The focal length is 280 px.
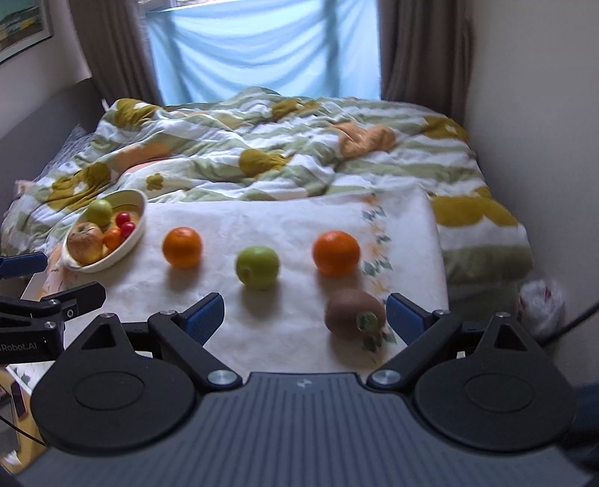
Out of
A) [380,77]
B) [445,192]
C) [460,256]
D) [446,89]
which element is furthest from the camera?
[380,77]

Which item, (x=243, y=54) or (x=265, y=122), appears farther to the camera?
(x=243, y=54)

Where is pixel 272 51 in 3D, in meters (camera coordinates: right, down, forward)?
(-0.161, -0.955, 1.269)

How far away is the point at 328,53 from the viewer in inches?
49.32

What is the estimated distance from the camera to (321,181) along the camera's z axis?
0.735 meters

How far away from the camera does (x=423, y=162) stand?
77.6 cm

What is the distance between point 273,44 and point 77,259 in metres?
1.389

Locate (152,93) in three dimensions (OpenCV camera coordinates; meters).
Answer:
(-0.869, -0.789, 1.302)

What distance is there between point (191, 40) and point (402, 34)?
1.125 m

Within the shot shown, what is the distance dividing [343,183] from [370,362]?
0.575 meters

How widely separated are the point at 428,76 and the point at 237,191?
1.075 metres

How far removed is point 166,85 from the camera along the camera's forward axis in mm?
1409

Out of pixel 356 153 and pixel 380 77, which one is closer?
pixel 356 153

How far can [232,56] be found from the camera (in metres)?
1.297

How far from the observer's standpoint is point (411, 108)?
1.070 m

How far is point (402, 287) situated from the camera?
306 mm

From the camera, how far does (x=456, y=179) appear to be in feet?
2.348

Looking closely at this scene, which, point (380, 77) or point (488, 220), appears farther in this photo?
point (380, 77)

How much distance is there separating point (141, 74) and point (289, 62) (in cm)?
85.1

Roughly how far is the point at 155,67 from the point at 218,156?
1002mm

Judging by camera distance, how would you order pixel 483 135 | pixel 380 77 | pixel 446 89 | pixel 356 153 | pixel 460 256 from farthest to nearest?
pixel 380 77, pixel 446 89, pixel 483 135, pixel 356 153, pixel 460 256

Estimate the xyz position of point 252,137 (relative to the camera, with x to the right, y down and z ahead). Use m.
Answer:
(-0.191, -0.355, 1.014)

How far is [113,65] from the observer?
1.101 metres
